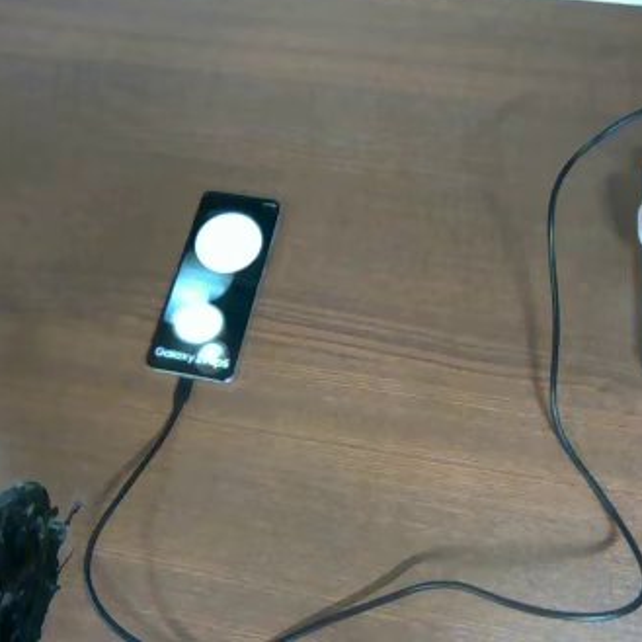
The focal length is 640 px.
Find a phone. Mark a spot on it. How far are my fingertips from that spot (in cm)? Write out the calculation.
Where the fingertips would meet: at (361, 522), depth ≈ 9.5 cm
Phone: at (205, 313), depth ≈ 50.8 cm
Forward = object depth - fingertip depth = 50.8 - 9.5 = 41.3 cm
Right of the fingertips ≈ -12.6 cm
Down from the fingertips ≈ -1.6 cm
Total distance = sqrt(forward^2 + right^2 + down^2) = sqrt(41.3^2 + (-12.6)^2 + (-1.6)^2) = 43.2 cm
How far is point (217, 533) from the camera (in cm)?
44.1
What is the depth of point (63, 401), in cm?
48.4
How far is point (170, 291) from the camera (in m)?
0.517
